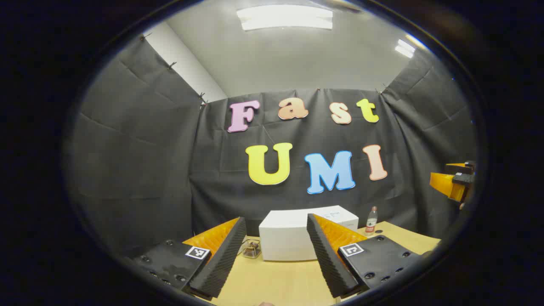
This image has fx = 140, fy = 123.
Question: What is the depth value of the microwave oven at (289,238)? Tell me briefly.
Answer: Roughly 0.482 m.

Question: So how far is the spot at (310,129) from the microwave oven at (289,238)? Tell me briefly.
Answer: approx 0.873 m

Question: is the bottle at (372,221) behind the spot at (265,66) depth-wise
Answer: No.

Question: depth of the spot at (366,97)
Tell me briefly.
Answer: It's roughly 1.054 m from the lens.

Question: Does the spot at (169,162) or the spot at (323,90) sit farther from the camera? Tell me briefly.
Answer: The spot at (323,90) is the more distant one.

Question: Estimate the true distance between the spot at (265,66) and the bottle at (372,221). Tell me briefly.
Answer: Straight line: 2.702 m.

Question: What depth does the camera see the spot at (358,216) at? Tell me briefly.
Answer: The depth is 0.757 m.

